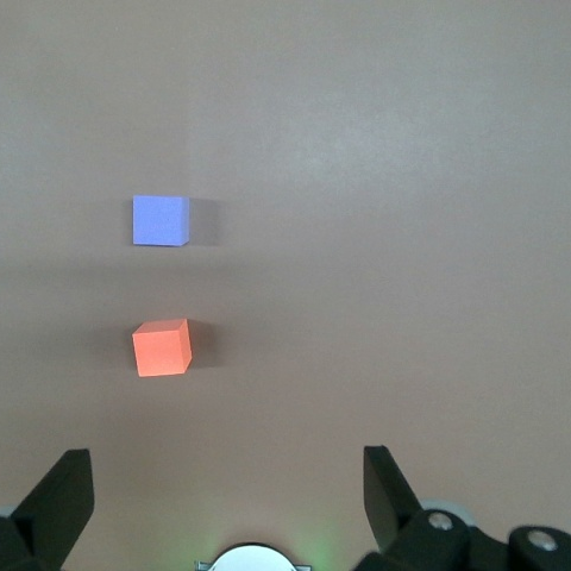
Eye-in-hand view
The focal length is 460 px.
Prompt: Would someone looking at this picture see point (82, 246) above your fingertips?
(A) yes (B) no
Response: (A) yes

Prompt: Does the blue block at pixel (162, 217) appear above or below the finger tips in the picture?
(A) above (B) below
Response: (A) above

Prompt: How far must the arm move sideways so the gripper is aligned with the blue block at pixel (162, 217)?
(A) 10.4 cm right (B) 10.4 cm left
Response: (B) 10.4 cm left

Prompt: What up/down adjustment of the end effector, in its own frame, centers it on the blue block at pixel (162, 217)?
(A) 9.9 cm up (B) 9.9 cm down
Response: (A) 9.9 cm up

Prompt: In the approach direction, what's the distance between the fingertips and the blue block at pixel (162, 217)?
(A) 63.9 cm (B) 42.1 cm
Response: (B) 42.1 cm

